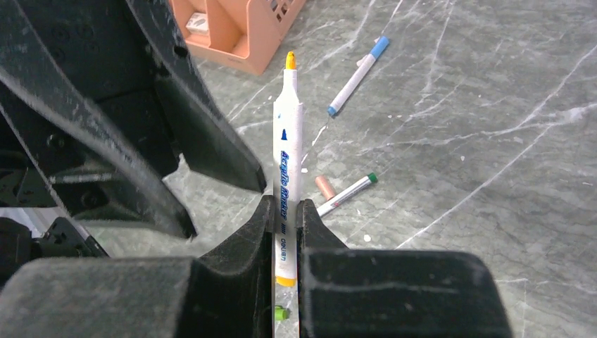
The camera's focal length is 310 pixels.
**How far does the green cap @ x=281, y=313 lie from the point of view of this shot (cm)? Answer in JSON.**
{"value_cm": 5.7}

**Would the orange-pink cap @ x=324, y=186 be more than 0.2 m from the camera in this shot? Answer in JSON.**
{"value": true}

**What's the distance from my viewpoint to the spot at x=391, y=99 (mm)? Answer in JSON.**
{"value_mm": 371}

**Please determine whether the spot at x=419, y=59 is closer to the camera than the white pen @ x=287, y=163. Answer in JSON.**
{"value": false}

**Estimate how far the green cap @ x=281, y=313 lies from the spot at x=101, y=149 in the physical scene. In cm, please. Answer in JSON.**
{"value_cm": 9.4}

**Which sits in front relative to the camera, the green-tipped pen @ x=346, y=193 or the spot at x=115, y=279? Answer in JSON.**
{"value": "spot at x=115, y=279"}

